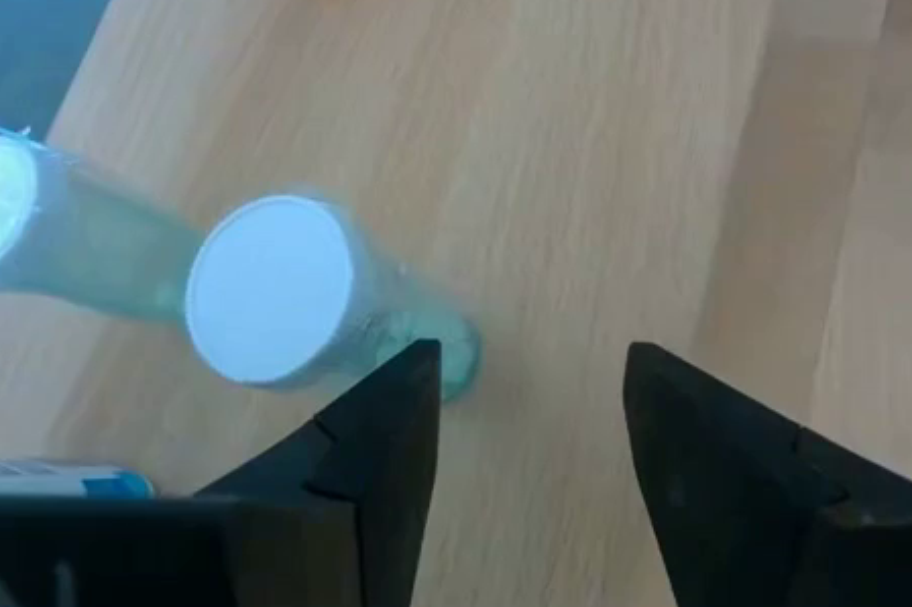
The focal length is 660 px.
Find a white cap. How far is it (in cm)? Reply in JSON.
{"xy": [269, 294], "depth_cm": 8.8}
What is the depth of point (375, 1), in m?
0.176
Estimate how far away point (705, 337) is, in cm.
26.9
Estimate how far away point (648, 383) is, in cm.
9.3
